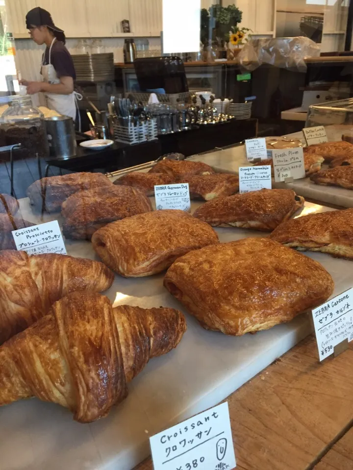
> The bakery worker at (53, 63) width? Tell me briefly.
About 0.37 m across.
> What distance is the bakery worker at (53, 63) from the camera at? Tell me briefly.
3.60 m.
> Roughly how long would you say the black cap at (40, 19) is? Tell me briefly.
About 0.24 m, I think.
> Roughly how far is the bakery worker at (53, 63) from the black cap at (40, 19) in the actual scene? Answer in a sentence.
My estimate is 0.32 m.
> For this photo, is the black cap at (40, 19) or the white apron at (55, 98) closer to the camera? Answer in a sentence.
The nearer one is the black cap.
